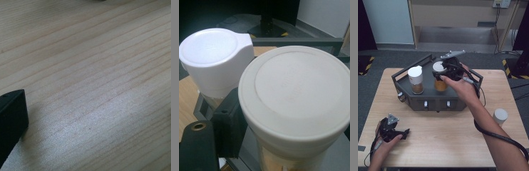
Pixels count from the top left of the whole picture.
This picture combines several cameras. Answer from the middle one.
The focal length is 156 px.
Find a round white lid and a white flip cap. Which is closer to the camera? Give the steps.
Round white lid: pixel (299, 88), depth ~ 7.3 cm
White flip cap: pixel (215, 56), depth ~ 13.3 cm
Compare the depths: 7.3 < 13.3
Closer: round white lid
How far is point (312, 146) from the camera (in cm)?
6.1
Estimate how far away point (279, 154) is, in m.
0.07
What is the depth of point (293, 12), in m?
1.75
